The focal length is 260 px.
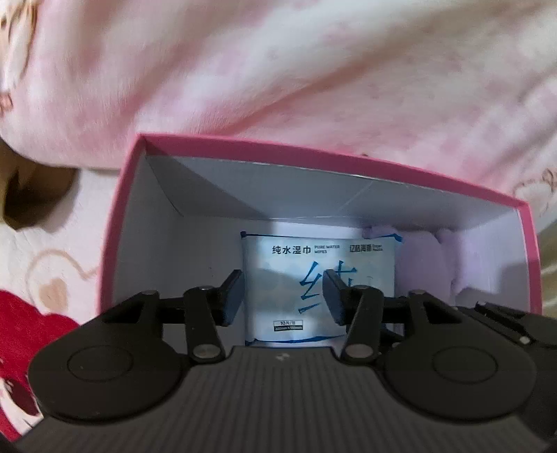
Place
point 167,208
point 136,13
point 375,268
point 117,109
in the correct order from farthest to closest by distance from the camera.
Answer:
1. point 375,268
2. point 167,208
3. point 117,109
4. point 136,13

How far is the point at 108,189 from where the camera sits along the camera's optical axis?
187 millimetres

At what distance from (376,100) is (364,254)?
0.361 ft

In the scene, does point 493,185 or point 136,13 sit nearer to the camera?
point 136,13

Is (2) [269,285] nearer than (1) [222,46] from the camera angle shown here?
No

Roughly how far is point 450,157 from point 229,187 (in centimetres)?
15.8

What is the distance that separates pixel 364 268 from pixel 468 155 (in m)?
0.119

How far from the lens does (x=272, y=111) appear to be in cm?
13.7

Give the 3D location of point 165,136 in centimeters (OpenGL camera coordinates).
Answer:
(-4.9, 3.4, -9.9)

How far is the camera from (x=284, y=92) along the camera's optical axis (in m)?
0.128

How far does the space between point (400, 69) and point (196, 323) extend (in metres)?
0.155

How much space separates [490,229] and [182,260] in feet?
0.900

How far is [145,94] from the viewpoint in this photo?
0.118 meters

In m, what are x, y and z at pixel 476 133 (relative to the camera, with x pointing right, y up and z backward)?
(0.141, 0.059, -0.140)

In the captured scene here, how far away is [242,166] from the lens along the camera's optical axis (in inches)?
4.86

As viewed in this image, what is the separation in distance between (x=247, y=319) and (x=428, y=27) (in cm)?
21.2

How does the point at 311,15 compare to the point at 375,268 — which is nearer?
the point at 311,15

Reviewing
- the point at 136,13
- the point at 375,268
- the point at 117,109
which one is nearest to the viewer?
the point at 136,13

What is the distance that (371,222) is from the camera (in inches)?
7.60

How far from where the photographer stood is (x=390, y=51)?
4.26 inches

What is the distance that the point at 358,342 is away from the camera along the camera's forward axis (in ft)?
0.203

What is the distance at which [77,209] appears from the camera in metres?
0.175

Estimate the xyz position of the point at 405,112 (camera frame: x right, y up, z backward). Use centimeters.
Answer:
(7.9, 6.5, -14.2)
